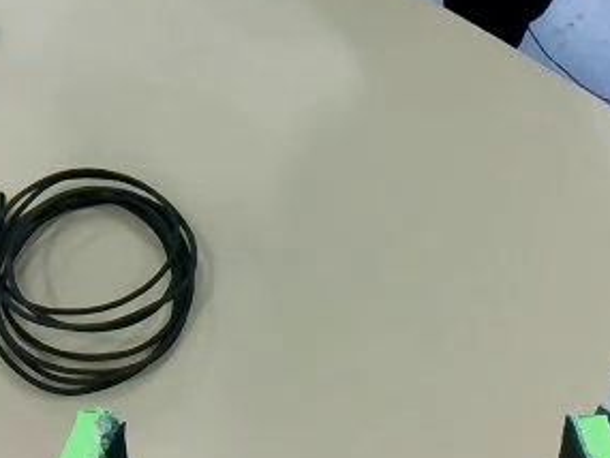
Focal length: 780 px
Question: What depth would a depth sensor at the camera report for pixel (397, 7) (centimetres)? No need to be exact.
Answer: 67 centimeters

Question: In three-dimensional space, how far apart are pixel (397, 7) and pixel (43, 319) (centimetres)? No need to be exact.
Answer: 40 centimeters

Question: Roughly how far is pixel (309, 48) from pixel (604, 362) in the actual scene (centimetres)? No need to be exact.
Answer: 34 centimeters

